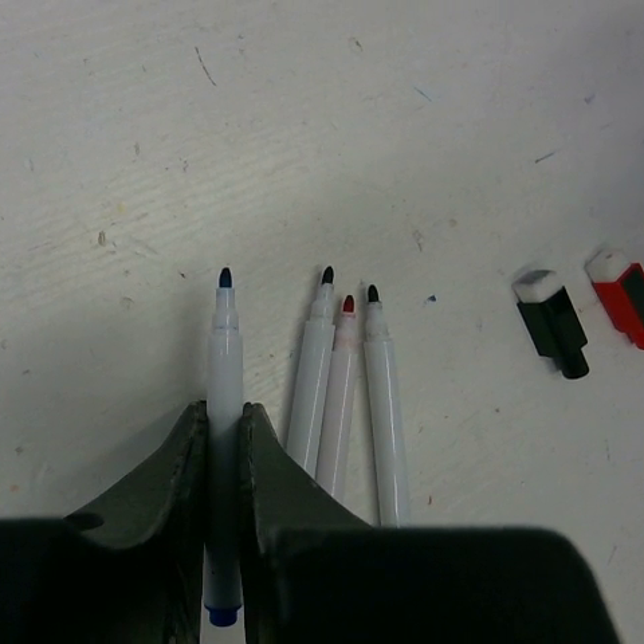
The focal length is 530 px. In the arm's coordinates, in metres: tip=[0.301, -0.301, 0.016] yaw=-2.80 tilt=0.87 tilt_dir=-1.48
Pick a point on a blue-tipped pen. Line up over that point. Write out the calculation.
Blue-tipped pen: pixel (224, 336)
Going straight down, the gripper lands at: (230, 408)
Gap right in the image ≈ -0.006 m
Gap up in the image ≈ 0.021 m
Image right, in the arm's axes = (cos(yaw), sin(yaw)) = (cos(-2.80), sin(-2.80)) = (-0.942, -0.335)
Image up, in the arm's axes = (-sin(yaw), cos(yaw)) = (0.335, -0.942)
Move = gap right × image right + gap up × image up = -0.006 × (-0.942, -0.335) + 0.021 × (0.335, -0.942) = (0.013, -0.018) m
New position = tip + move = (0.301, -0.301) + (0.013, -0.018) = (0.314, -0.319) m
Length of the move = √(0.013² + (-0.018)²) = 0.022 m
Lined up already (within 0.02 m)? 0.022 ≥ 0.02, so no
